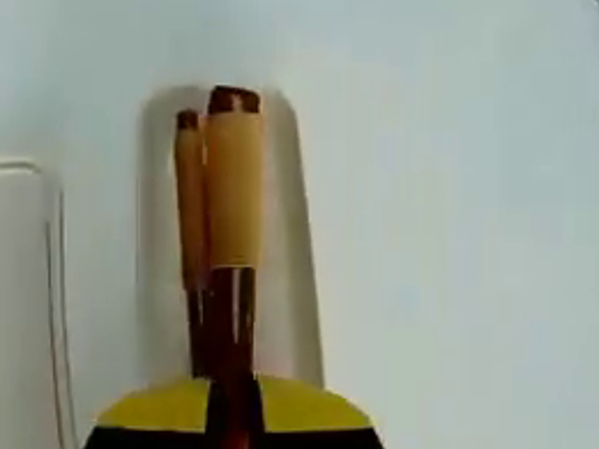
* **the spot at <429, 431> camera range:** 161 mm
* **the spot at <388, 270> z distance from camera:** 175 mm
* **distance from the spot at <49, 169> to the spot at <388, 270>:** 127 mm
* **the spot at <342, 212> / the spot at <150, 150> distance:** 72 mm
